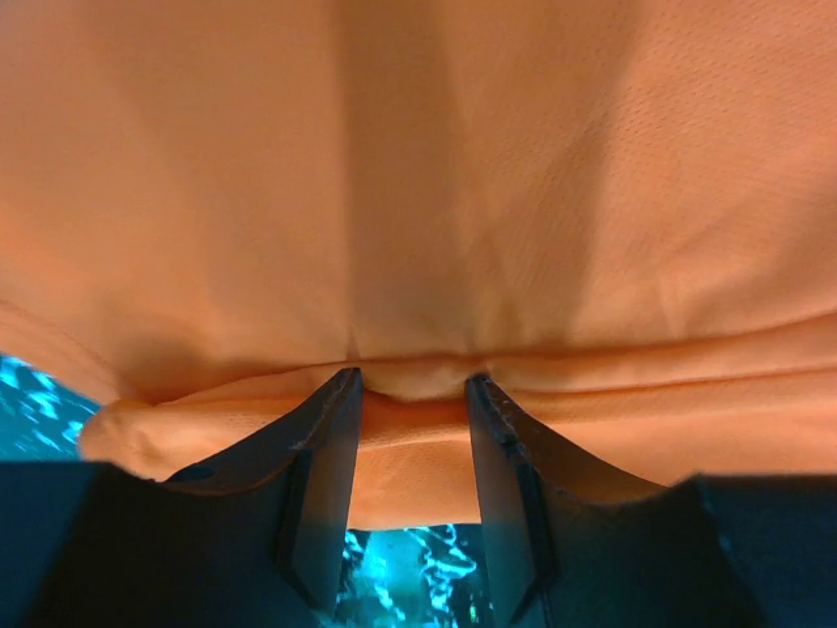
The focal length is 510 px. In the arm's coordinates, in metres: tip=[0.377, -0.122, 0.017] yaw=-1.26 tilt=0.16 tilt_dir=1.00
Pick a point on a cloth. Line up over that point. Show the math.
Cloth: pixel (570, 202)
Going straight down, the gripper lands at: (413, 384)
Error right in the picture ~ 0.031 m
Error up in the picture ~ 0.065 m
Picture right, in the arm's axes = (cos(yaw), sin(yaw)) = (cos(-1.26), sin(-1.26)) = (0.306, -0.952)
Picture up, in the arm's axes = (-sin(yaw), cos(yaw)) = (0.952, 0.306)
Move = error right * picture right + error up * picture up = 0.031 * (0.306, -0.952) + 0.065 * (0.952, 0.306) = (0.071, -0.010) m
Goal = tip + move = (0.377, -0.122) + (0.071, -0.010) = (0.448, -0.132) m
Distance to move = sqrt(0.071**2 + (-0.010)**2) = 0.072 m
Lined up to begin with (within 0.02 m)? 0.072 >= 0.02, so no
